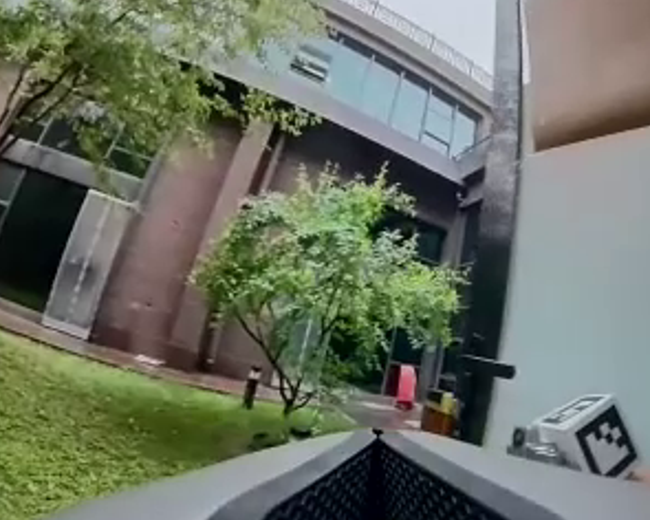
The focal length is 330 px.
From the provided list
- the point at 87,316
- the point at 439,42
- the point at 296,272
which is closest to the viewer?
the point at 296,272

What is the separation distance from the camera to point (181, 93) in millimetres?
2922

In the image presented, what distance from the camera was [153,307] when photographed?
5870 millimetres

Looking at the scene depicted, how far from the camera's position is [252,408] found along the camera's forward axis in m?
4.124

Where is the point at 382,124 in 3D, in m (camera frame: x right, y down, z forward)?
(1.281, -3.185, 7.416)

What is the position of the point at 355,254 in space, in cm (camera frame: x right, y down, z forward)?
(25.3, -4.7, 274.3)

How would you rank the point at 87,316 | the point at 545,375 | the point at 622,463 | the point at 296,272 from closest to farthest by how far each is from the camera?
the point at 622,463
the point at 545,375
the point at 296,272
the point at 87,316

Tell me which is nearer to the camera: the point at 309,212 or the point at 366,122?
the point at 309,212

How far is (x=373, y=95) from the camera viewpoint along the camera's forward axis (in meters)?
8.371

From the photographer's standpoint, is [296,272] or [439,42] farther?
[439,42]

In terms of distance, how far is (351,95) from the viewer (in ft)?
26.832

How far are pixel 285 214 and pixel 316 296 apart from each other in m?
0.879

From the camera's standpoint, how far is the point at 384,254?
301.3 centimetres

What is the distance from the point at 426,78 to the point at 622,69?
9.918 meters

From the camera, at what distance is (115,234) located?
5933 millimetres

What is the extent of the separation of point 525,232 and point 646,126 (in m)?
0.314

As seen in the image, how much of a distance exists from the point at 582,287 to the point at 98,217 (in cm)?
730.0

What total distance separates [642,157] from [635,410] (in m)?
0.434

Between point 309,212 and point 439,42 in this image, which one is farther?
point 439,42

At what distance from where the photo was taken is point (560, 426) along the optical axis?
0.664 ft

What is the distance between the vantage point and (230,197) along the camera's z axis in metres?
6.365

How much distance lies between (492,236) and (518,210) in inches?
3.05

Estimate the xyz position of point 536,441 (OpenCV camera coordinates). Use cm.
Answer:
(17.7, 15.6, 22.5)
